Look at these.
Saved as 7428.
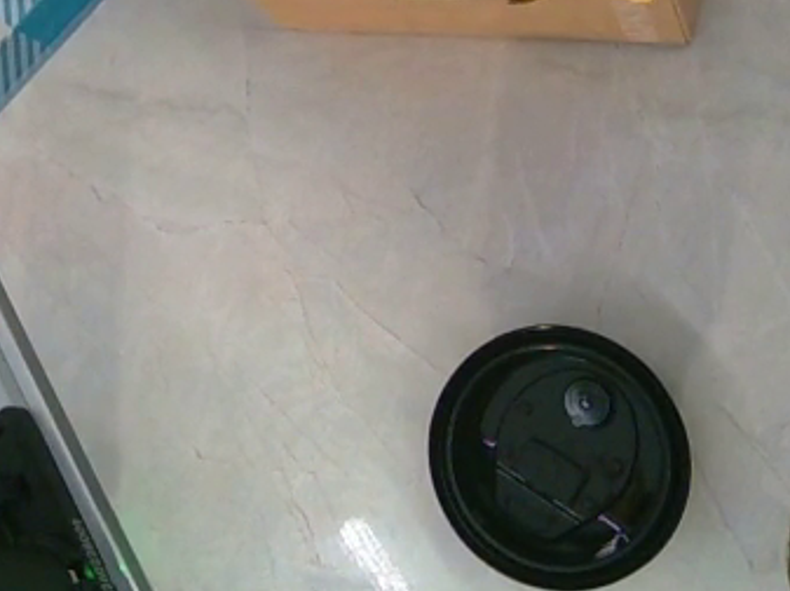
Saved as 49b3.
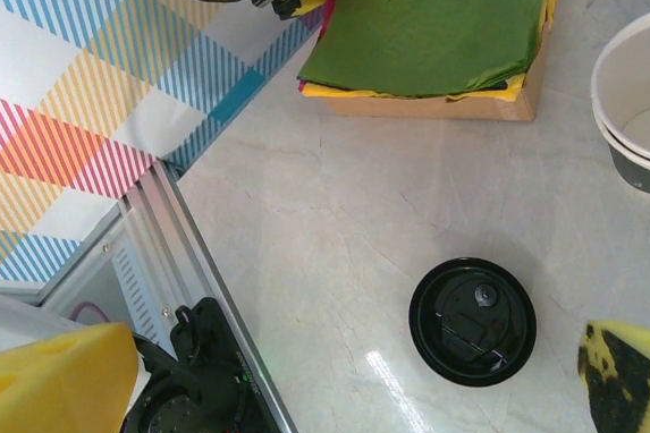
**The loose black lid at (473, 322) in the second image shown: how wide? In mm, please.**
91

